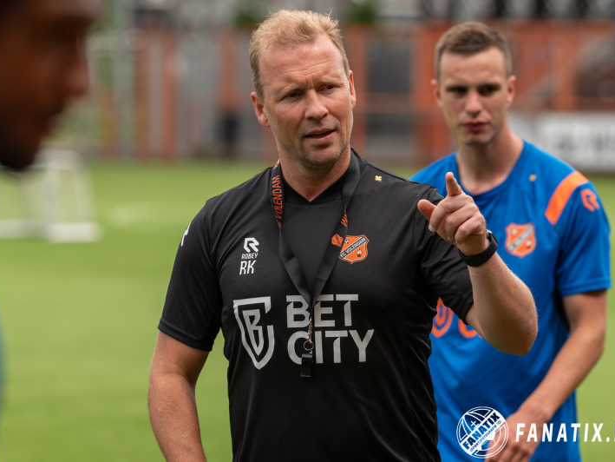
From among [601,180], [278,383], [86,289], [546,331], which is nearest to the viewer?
[278,383]

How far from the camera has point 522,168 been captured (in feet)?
24.7

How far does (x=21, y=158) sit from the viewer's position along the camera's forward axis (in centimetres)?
212

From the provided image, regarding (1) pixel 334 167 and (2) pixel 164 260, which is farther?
(2) pixel 164 260

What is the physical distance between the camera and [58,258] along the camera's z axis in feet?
89.8

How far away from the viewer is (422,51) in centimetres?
5602

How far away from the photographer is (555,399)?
668 cm

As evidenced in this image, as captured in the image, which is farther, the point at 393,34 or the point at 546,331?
the point at 393,34

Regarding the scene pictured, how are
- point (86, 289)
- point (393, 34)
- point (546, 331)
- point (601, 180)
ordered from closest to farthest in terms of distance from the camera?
point (546, 331)
point (86, 289)
point (601, 180)
point (393, 34)

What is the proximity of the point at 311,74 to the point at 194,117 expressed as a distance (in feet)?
185

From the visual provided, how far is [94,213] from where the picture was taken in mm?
36601

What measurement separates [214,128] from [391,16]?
962 cm

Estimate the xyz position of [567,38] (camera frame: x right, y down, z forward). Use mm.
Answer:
(8470, -6254, 55327)

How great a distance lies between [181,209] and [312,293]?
30867 mm

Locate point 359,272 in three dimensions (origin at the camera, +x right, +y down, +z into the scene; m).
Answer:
(0.16, 0.13, 5.22)

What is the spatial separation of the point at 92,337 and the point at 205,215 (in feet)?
41.3

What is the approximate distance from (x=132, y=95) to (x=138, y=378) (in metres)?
47.6

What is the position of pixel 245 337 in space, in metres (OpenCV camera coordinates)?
(-0.20, 0.34, 5.38)

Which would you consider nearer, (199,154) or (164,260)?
(164,260)

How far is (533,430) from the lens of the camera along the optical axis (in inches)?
258

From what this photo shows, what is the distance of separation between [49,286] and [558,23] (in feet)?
116

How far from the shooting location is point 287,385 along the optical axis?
5.25 meters

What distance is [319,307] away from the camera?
5219 millimetres
